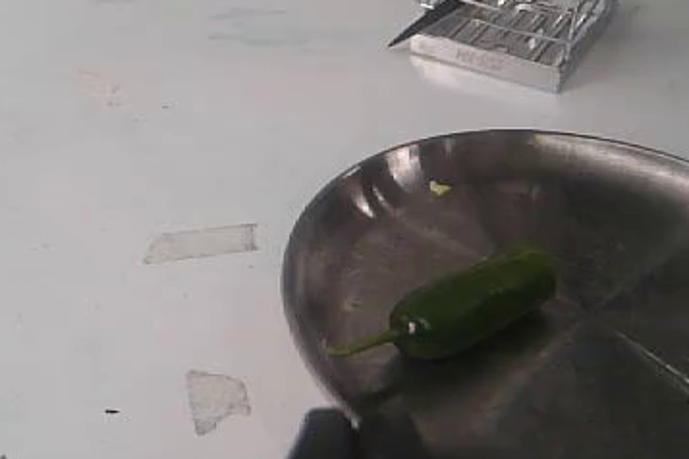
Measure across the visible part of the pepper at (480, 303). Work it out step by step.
Actual size ≈ 8.4 cm
Edges: (360, 354), (552, 273)
Size in the image = √((552 - 360)² + (354 - 273)²) = 208 px
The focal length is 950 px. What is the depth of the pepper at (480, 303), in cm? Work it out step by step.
Depth = focal length × actual size / size in the image = 950 × 8.4 / 208 = 38.4 cm
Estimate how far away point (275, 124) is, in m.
0.513
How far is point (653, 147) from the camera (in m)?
0.528
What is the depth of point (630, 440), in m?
0.337
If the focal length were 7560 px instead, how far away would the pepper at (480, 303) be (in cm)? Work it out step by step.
Depth = focal length × actual size / size in the image = 7560 × 8.4 / 208 = 305.3 cm
